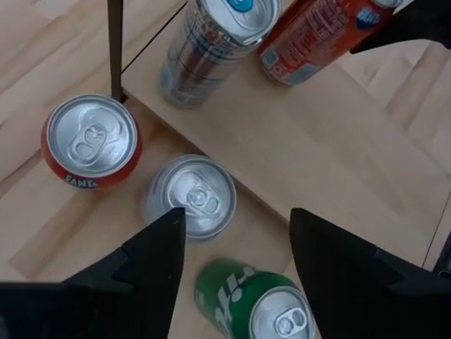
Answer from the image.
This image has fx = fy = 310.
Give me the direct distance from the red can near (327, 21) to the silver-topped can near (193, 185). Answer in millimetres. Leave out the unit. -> 164
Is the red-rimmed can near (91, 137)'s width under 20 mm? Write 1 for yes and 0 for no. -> 0
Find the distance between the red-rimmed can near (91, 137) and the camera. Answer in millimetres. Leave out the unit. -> 197
